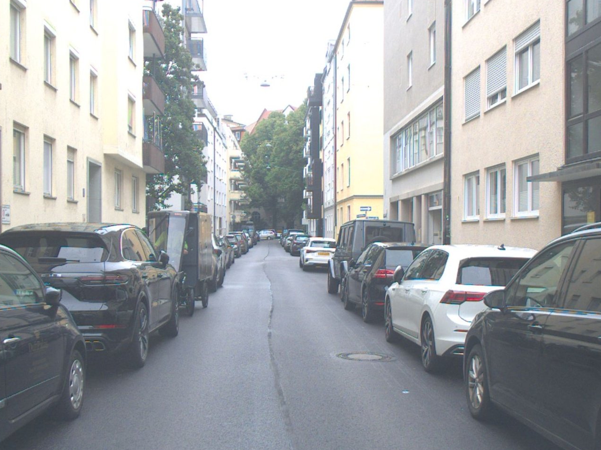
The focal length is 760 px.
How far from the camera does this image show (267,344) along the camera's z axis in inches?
420

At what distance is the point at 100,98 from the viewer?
1034 inches

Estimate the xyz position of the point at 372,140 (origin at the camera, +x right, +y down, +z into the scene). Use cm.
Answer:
(491, -550, 5223)

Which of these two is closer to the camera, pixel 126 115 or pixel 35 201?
pixel 35 201

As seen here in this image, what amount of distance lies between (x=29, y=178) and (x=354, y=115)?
3603 centimetres

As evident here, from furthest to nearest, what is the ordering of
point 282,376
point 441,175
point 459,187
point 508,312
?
1. point 441,175
2. point 459,187
3. point 282,376
4. point 508,312

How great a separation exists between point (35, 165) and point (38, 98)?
1652 millimetres

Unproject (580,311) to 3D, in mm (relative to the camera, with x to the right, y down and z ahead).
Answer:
(1757, 515, 4820)

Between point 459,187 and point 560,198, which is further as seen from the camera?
point 459,187

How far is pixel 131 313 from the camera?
27.3 feet

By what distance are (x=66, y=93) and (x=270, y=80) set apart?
968 inches

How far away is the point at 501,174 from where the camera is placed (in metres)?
19.6

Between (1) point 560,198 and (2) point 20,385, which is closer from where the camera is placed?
(2) point 20,385

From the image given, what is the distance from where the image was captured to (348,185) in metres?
56.0

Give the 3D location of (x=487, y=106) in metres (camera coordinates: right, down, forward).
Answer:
(5.01, -3.04, 20.58)

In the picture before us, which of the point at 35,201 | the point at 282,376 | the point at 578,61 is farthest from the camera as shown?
the point at 35,201

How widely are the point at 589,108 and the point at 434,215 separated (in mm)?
12698

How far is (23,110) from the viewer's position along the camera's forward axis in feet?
58.2

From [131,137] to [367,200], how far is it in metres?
25.4

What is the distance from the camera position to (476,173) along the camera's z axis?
21857 mm

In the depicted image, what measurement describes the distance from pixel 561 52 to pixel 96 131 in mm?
15691

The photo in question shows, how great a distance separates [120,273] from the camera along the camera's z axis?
27.1 feet

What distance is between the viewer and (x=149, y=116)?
38.1 m
